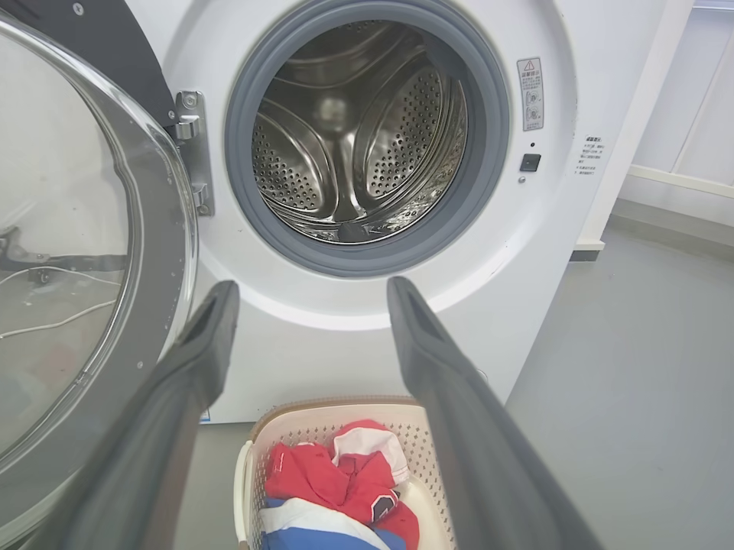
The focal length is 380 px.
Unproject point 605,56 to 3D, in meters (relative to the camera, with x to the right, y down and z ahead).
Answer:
(0.260, -0.239, 0.420)

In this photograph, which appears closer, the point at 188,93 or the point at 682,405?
the point at 188,93

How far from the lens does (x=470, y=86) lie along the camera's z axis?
442 millimetres

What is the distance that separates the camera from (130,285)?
1.024ft

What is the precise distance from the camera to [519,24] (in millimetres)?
402

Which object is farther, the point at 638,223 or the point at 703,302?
the point at 638,223

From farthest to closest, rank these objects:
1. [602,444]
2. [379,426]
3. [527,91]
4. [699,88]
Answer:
1. [699,88]
2. [602,444]
3. [379,426]
4. [527,91]

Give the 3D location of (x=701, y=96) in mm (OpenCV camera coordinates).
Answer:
(1277, -683, 1477)

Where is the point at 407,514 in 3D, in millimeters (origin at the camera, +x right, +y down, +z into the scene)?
(55, 339, 542)

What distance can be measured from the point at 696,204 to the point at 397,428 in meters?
1.757

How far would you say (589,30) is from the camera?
1.321 feet

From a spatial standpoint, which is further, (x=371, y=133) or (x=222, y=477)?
(x=371, y=133)

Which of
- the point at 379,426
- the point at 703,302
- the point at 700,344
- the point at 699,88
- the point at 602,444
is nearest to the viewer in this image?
the point at 379,426

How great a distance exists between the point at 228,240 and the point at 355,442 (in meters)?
0.336

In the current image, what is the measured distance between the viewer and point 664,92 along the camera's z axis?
60.62 inches

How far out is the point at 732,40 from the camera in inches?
53.41

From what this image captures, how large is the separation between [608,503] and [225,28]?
85.4 centimetres

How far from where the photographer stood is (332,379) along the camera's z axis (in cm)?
60.8

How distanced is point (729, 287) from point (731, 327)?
279mm

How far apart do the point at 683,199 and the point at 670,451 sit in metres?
1.357

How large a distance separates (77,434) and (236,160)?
1.017 feet

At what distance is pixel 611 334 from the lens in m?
1.020

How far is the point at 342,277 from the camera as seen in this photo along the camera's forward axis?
1.748 feet
